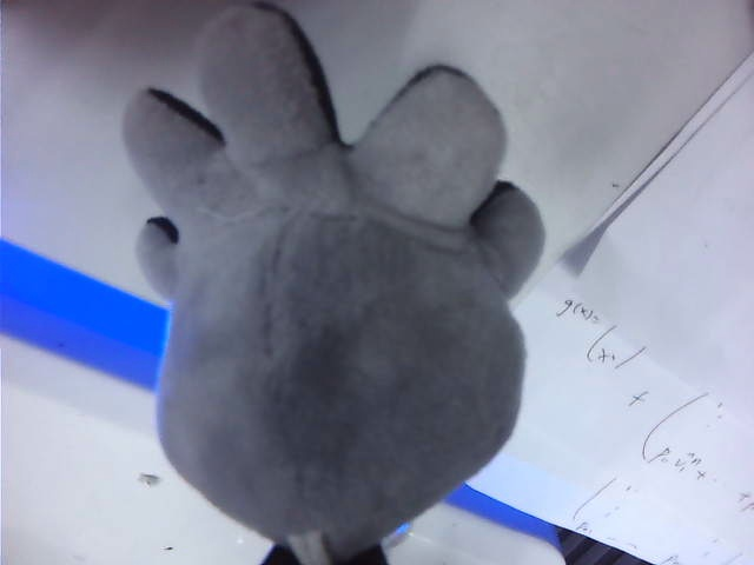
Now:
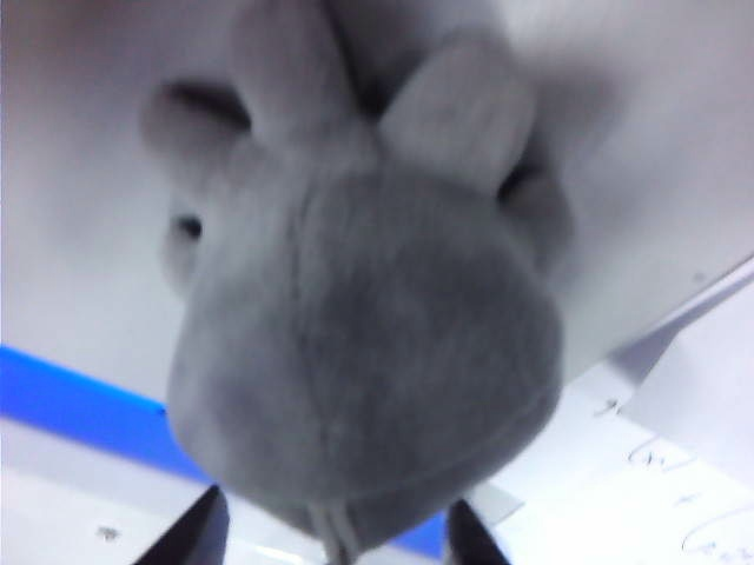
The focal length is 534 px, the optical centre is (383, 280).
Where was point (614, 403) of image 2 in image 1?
[570, 302]
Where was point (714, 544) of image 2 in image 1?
[668, 449]
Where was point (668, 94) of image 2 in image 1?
[578, 54]
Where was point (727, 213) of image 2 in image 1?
[625, 135]
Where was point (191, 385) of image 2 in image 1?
moved
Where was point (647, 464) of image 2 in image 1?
[602, 361]
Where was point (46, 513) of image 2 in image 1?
[93, 464]
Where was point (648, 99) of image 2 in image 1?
[567, 58]
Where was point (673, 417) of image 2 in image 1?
[615, 311]
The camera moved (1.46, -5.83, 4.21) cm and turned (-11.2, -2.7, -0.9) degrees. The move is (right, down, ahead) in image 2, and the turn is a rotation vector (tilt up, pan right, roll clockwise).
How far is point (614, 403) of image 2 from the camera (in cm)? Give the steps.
Match in image 1: (570, 302)
Lens distortion: small
Corrected for the turn = (570, 302) rotated by (11.2, 2.7, 0.9) degrees = (601, 200)
Parallax in y = 200 - 403 = -203 px
Pixels from centre = 200 - 280 = -80 px
Depth = (focal length * move down - pixels from centre * move ahead) / parallax = (534 * (-5.83) - (-80) * 4.21) / (-203) = (-3113.22 - (-336.8)) / (-203) = -2776.42 / (-203) = 13.7 cm
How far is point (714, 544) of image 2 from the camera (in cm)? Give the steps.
Match in image 1: (668, 449)
Lens distortion: small
Corrected for the turn = (668, 449) rotated by (11.2, 2.7, 0.9) degrees = (686, 347)
Parallax in y = 347 - 544 = -197 px
Pixels from centre = 347 - 280 = 67 px
Depth = (focal length * move down - pixels from centre * move ahead) / parallax = (534 * (-5.83) - 67 * 4.21) / (-197) = (-3113.22 - 282.07) / (-197) = -3395.29 / (-197) = 17.2 cm
